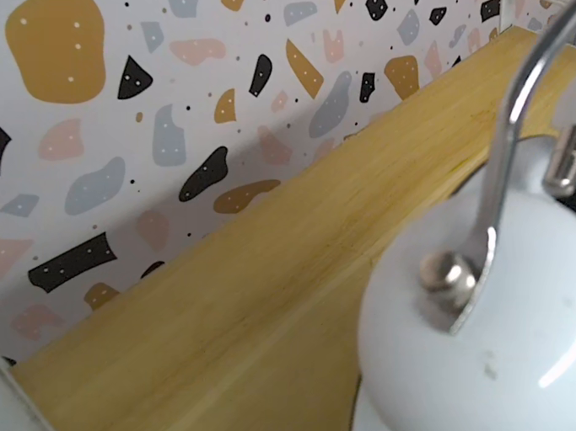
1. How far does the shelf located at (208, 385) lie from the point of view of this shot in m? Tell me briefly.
Close to 0.176 m.
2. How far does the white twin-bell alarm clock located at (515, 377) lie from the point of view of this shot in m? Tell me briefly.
Close to 0.057 m.
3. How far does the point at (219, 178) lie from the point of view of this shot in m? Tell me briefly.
Close to 0.486 m.
